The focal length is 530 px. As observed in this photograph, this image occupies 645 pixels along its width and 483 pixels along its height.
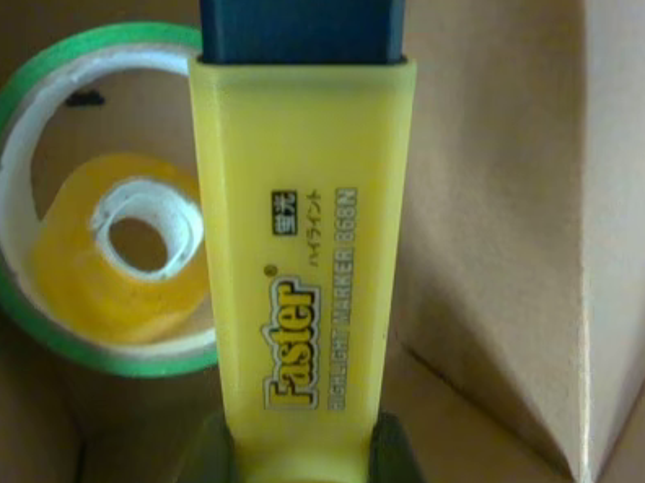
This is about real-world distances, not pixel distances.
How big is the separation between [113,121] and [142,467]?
11.7 centimetres

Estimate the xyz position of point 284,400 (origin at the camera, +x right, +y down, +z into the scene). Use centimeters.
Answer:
(-0.5, 2.2, 7.4)

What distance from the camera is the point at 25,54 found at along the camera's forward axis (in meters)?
0.158

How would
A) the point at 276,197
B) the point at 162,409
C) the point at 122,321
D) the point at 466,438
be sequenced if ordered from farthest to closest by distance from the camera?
the point at 162,409
the point at 466,438
the point at 122,321
the point at 276,197

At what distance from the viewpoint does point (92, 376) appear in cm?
18.5

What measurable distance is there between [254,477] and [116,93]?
0.465 ft

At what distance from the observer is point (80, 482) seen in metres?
0.172

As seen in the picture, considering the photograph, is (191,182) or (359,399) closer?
(359,399)

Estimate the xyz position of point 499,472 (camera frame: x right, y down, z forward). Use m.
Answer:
(0.050, 0.066, 0.152)

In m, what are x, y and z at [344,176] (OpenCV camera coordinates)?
(0.002, -0.007, 0.060)

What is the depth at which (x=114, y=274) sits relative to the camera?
0.491 feet

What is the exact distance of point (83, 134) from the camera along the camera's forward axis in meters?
0.169

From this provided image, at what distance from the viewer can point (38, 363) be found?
171 mm

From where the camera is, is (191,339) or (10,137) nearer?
(10,137)

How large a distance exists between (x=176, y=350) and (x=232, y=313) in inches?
3.27

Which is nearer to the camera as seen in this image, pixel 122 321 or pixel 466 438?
pixel 122 321

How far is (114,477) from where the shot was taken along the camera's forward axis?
0.567ft

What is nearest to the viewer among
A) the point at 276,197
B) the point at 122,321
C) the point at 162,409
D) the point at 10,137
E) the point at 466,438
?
the point at 276,197

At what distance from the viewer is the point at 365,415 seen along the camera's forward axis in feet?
0.249

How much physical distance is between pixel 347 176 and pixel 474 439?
133mm

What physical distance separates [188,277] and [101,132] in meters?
0.059

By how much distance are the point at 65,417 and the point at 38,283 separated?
0.072 meters

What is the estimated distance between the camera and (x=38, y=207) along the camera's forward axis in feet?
0.553
